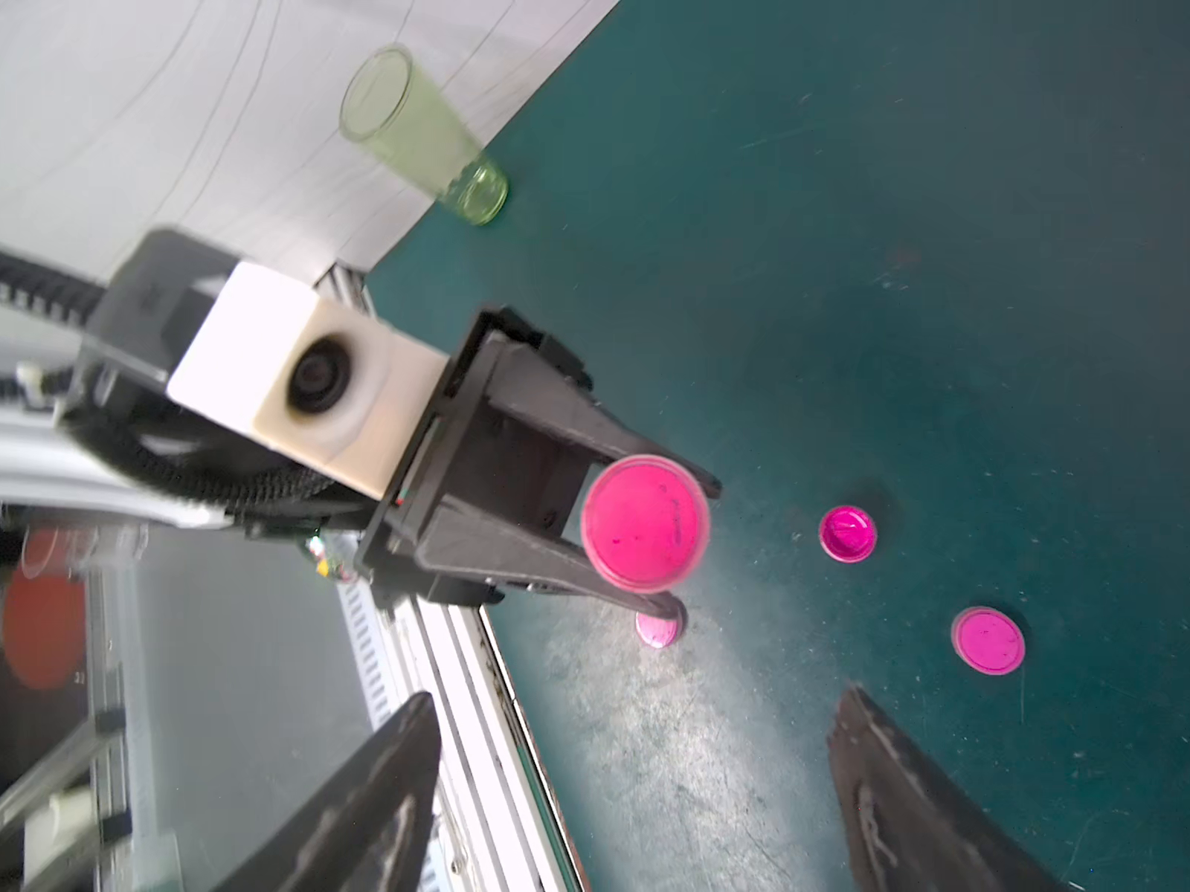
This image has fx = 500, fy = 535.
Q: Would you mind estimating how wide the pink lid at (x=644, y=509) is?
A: The pink lid at (x=644, y=509): about 3.3 cm.
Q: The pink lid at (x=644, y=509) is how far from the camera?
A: That's 12.9 cm.
